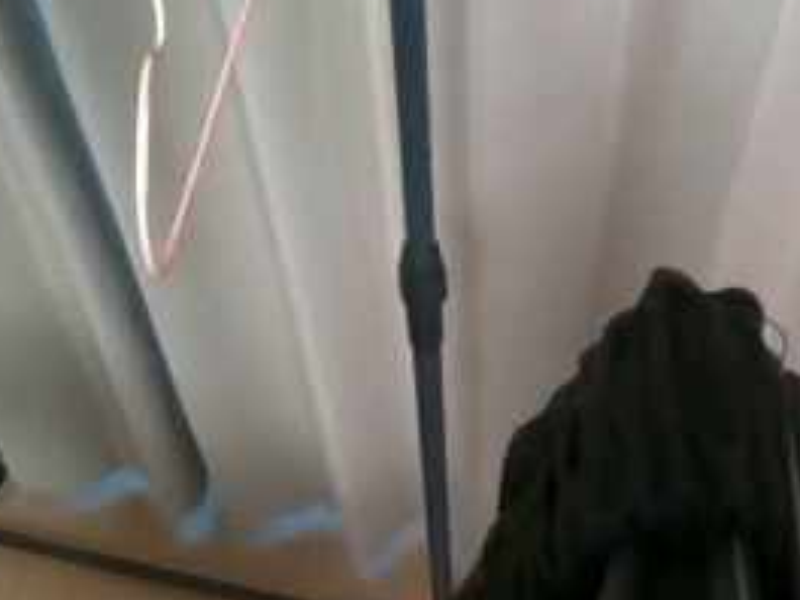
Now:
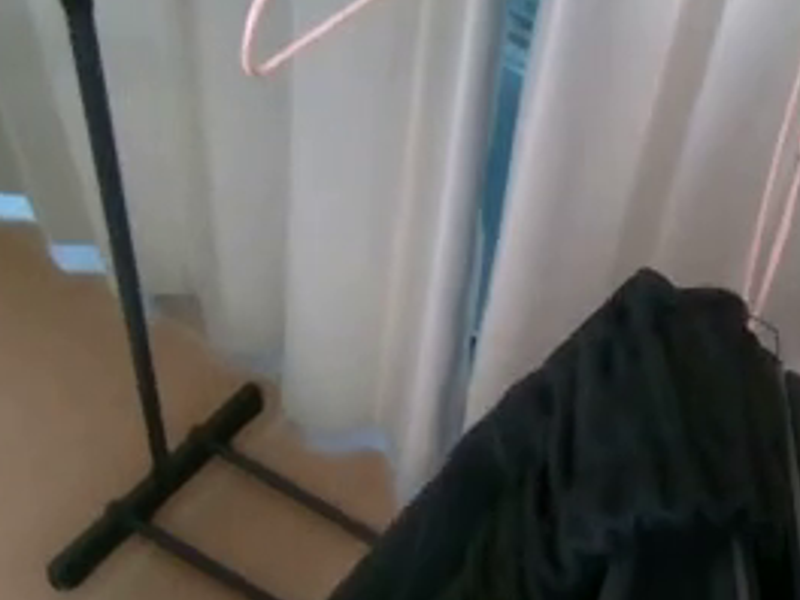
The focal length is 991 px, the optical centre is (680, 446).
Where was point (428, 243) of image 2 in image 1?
[61, 258]
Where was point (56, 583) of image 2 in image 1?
out of view
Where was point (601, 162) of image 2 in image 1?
[186, 121]
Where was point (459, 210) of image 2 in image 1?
[71, 214]
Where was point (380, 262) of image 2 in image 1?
[41, 291]
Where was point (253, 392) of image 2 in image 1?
out of view
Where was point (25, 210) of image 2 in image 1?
out of view
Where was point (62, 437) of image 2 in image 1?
out of view
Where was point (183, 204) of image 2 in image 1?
out of view
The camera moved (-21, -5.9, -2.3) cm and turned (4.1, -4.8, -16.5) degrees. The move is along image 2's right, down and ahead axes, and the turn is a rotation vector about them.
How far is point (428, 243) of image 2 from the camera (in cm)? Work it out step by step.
Same point in image 1: (61, 258)
Lens distortion: too large to triangulate
Estimated depth ≈ 112.9 cm
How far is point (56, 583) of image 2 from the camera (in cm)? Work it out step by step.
Same point in image 1: out of view, so can't triangulate
Estimated depth ≈ 129.9 cm
